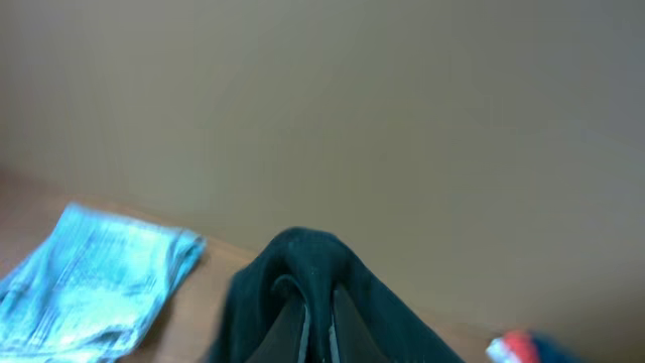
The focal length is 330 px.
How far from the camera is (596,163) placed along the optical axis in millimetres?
521

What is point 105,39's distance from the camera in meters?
0.510

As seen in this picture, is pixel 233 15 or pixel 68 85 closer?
pixel 233 15

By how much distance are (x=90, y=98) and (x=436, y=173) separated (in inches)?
24.27

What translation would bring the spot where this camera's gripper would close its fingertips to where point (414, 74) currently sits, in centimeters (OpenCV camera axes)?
(13.6, -19.4, 38.7)

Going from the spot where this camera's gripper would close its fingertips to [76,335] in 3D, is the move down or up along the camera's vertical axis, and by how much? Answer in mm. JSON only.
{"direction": "down", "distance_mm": 162}

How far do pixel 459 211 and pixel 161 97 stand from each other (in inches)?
22.02

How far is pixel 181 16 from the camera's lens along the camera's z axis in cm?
47.8

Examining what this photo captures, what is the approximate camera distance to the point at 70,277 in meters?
0.491

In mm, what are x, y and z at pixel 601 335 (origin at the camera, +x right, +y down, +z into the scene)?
(629, 345, 732)

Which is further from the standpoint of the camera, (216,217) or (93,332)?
(216,217)

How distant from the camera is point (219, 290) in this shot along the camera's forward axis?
60.2 centimetres

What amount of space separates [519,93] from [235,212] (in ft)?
1.745

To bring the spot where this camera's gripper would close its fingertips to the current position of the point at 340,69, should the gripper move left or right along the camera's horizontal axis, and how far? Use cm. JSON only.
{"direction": "right", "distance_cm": 2.6}

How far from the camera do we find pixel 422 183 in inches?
22.67

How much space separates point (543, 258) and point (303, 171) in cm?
49.9

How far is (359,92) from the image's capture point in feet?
1.663

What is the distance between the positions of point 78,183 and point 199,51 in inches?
15.64

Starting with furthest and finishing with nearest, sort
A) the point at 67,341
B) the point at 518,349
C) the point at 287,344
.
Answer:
the point at 518,349 > the point at 67,341 > the point at 287,344

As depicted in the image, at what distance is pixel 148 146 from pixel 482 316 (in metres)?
0.789

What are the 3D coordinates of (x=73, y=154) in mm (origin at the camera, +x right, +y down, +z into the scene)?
(-483, -53, 625)

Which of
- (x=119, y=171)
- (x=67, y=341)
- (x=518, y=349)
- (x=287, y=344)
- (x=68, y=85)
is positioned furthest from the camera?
(x=518, y=349)

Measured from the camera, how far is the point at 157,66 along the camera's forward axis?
0.523m

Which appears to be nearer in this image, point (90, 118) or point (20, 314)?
point (20, 314)

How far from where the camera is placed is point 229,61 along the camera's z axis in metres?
0.506

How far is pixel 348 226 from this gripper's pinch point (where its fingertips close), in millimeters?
550

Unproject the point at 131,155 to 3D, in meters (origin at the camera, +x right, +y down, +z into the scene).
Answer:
(-0.362, -0.050, 0.613)
